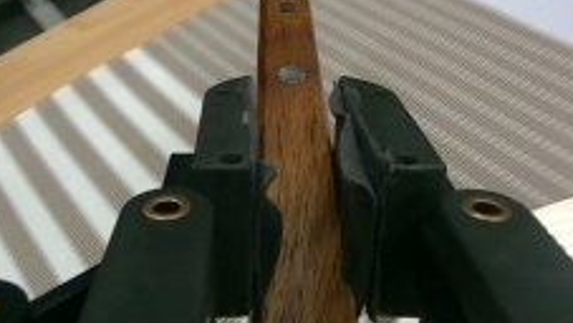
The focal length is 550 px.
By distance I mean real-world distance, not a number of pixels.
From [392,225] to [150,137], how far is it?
0.653 feet

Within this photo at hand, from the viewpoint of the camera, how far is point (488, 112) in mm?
250

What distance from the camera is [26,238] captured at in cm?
23.0

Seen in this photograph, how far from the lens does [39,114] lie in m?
0.283

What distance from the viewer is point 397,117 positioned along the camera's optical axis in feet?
0.319

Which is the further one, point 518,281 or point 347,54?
point 347,54

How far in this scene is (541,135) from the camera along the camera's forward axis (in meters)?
0.238

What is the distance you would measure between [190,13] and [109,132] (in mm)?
117

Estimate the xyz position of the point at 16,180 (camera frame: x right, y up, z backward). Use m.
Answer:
(-0.128, -0.009, -0.253)

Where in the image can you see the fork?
[296, 175]

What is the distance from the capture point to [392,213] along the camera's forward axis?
8.3 cm

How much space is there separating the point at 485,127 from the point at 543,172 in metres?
0.032

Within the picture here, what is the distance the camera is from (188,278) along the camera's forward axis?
6.3 centimetres

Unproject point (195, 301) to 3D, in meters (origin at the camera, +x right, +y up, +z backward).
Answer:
(-0.010, -0.015, -0.060)

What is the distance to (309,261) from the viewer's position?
8.9 cm

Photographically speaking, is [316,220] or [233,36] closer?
[316,220]

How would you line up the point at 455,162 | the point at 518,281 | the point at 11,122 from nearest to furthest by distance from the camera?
the point at 518,281 < the point at 455,162 < the point at 11,122

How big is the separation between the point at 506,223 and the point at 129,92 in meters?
0.244
